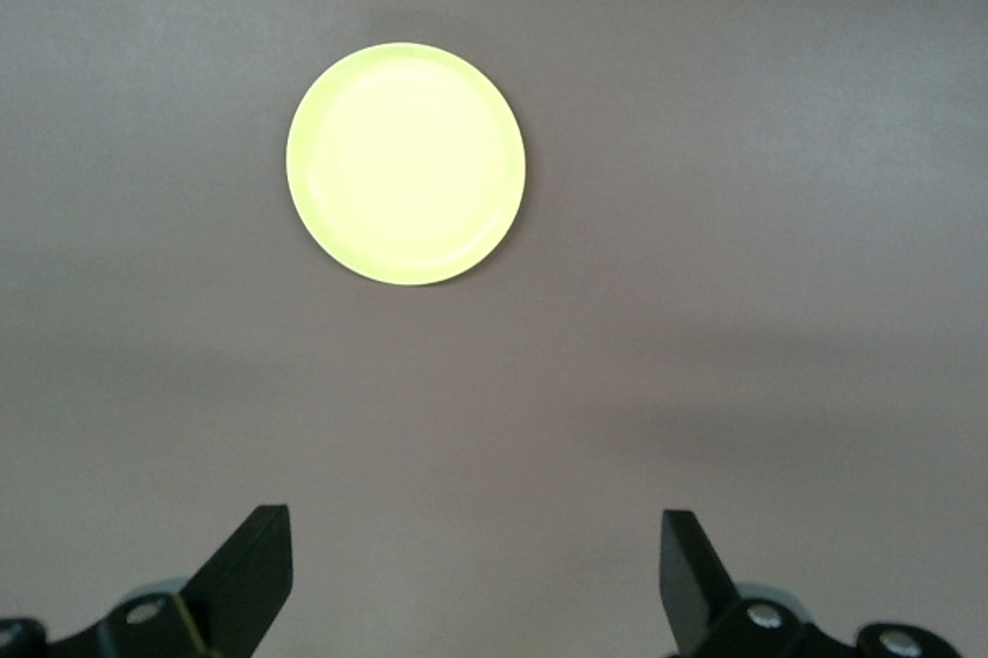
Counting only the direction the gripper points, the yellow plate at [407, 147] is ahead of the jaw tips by 0.354 metres.
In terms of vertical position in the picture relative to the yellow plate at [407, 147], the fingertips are further down.
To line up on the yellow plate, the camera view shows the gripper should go up.
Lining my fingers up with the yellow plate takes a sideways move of 0.079 metres left.
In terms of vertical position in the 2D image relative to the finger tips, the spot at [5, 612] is further down.
